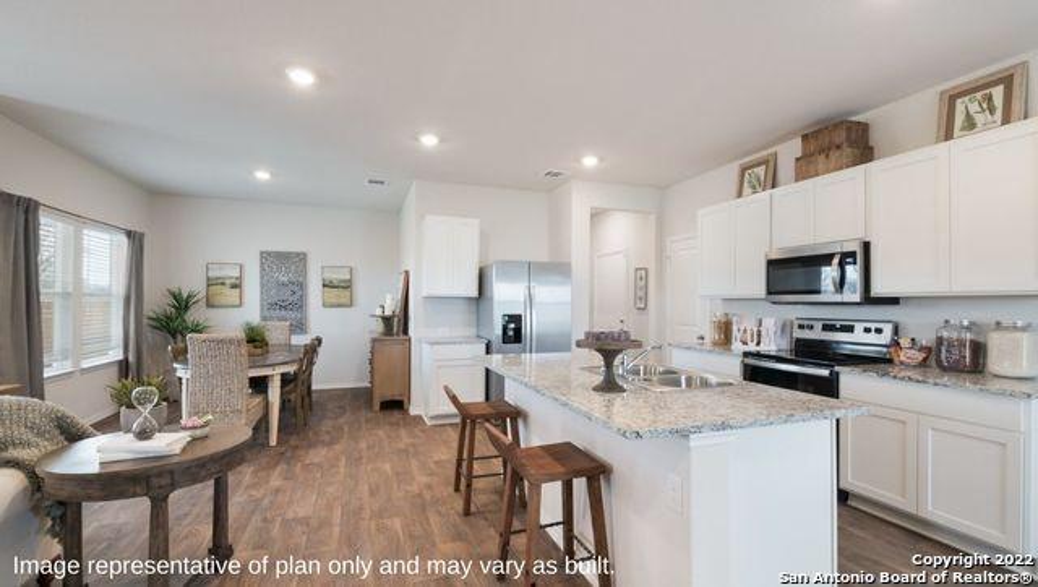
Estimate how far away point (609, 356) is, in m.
2.070
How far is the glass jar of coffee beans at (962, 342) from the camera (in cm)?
268.8
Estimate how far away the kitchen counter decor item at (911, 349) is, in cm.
296.1
